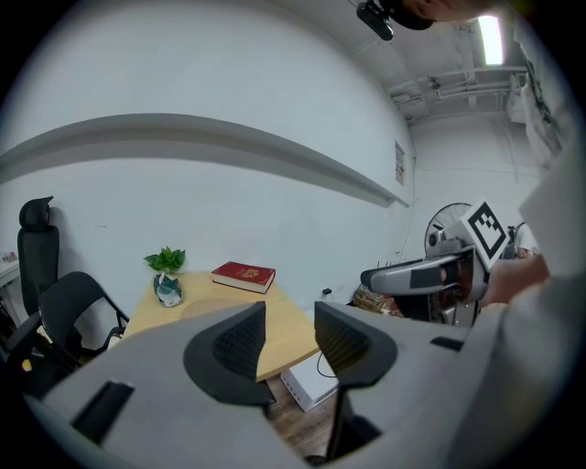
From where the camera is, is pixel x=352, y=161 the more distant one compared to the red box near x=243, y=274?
Yep

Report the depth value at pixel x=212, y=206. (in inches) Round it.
27

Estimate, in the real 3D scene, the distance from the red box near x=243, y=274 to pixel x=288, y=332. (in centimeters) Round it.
37

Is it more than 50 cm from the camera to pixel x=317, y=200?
Yep

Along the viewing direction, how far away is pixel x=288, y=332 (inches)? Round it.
15

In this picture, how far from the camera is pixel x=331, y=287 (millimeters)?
1333

